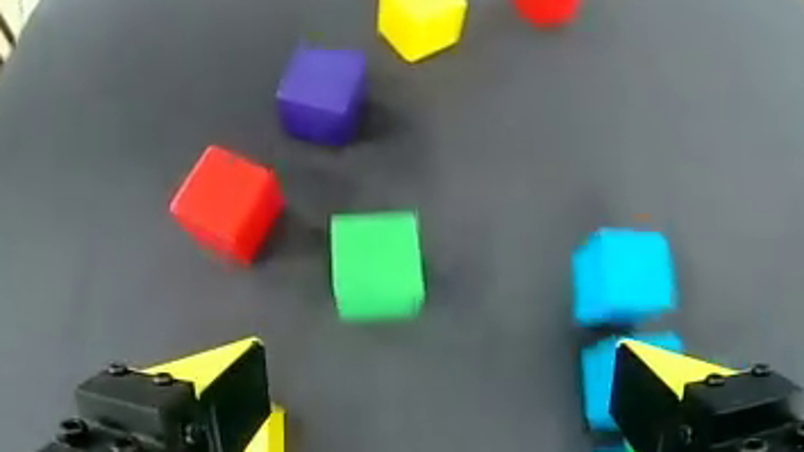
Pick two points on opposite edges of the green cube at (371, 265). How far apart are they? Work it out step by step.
Actual size: about 3.0 cm
Edges: (332, 265), (421, 265)
Apparent size = 421 - 332 = 89 px
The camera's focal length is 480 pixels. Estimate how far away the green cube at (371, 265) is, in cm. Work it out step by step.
Distance from the camera = focal length * actual size / apparent size = 480 * 3.0 / 89 = 16.2 cm
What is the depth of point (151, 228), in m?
0.175
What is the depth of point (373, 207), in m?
0.199
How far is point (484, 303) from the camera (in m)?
0.188
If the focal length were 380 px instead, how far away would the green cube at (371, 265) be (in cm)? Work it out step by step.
Distance from the camera = focal length * actual size / apparent size = 380 * 3.0 / 89 = 12.8 cm
